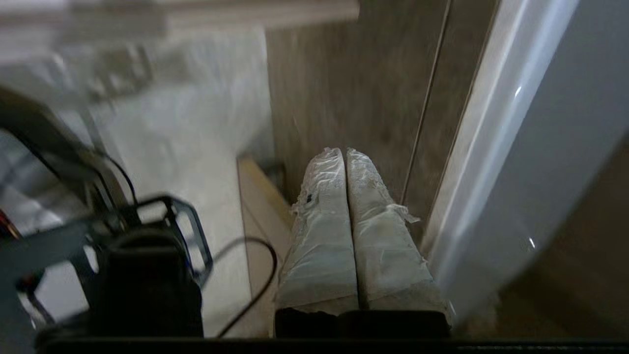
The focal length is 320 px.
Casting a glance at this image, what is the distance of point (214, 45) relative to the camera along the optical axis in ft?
2.33

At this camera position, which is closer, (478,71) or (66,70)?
(478,71)

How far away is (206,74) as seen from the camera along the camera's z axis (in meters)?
0.73

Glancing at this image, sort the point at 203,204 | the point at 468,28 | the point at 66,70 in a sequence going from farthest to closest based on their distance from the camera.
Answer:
the point at 203,204 > the point at 66,70 > the point at 468,28

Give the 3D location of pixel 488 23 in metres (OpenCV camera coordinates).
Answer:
(0.185, -0.166, 0.341)

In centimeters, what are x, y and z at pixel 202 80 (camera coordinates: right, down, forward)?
(-26.5, -22.4, 73.6)

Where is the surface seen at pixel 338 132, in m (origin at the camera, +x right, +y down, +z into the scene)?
(0.045, -0.091, 0.652)

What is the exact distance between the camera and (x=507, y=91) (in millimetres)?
398

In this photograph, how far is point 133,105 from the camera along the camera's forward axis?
2.256ft

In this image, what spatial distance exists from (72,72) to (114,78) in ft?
0.22

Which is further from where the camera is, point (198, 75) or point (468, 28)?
point (198, 75)

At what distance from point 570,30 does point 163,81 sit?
71.0 cm

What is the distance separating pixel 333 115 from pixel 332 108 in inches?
0.53

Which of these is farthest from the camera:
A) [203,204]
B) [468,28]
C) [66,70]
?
[203,204]

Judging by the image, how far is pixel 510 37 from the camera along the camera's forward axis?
0.35 metres

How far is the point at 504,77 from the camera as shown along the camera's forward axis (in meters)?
0.39

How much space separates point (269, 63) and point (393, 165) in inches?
17.30

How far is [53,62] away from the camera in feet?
1.92

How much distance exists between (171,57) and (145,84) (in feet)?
0.26

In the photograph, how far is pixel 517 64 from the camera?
377 mm

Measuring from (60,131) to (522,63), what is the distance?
31.94 inches

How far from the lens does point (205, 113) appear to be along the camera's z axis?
77.6cm
